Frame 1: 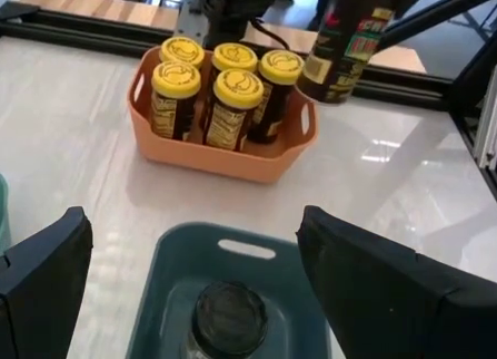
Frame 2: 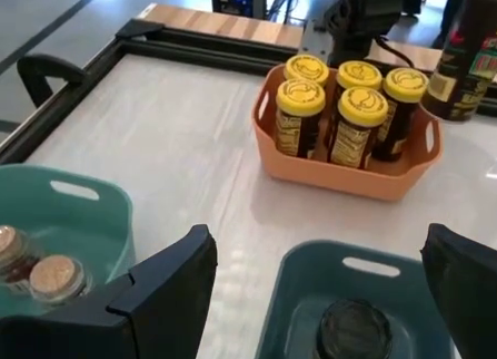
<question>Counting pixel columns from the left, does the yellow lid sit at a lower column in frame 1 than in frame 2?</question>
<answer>Yes.</answer>
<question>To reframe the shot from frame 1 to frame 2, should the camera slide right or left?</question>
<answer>Left.</answer>
